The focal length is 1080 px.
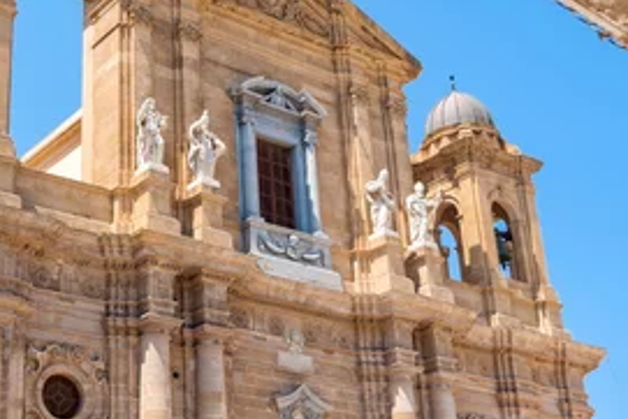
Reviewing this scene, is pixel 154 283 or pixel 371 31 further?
pixel 371 31

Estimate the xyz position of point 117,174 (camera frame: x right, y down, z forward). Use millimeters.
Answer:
(-3834, -679, 20785)

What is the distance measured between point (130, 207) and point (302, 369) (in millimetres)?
4762

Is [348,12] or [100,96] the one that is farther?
[348,12]

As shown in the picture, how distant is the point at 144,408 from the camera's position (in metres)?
18.6

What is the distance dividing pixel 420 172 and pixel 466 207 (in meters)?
2.22

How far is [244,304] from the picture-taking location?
2117cm

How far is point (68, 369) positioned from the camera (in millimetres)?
18335

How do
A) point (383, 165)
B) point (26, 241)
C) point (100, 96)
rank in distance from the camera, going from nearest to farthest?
1. point (26, 241)
2. point (100, 96)
3. point (383, 165)

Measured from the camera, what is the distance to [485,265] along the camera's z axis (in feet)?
91.0

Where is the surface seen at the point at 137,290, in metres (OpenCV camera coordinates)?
(-3.22, 1.48, 19.52)

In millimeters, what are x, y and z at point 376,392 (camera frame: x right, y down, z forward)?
(1274, 3802, 22694)

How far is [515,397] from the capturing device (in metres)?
26.0

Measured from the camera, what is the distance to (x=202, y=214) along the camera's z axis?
20.8 meters

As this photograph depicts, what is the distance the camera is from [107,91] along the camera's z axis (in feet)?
71.3

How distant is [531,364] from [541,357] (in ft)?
0.99

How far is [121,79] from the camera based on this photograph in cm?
2151

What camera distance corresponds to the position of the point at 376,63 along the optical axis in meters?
26.7

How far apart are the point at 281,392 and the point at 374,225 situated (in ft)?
16.3

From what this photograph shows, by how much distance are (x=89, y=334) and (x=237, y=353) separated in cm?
311

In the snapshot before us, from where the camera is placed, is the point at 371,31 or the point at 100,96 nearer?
the point at 100,96

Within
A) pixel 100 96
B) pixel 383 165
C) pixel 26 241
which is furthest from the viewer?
pixel 383 165

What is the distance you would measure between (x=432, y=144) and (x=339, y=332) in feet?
30.2
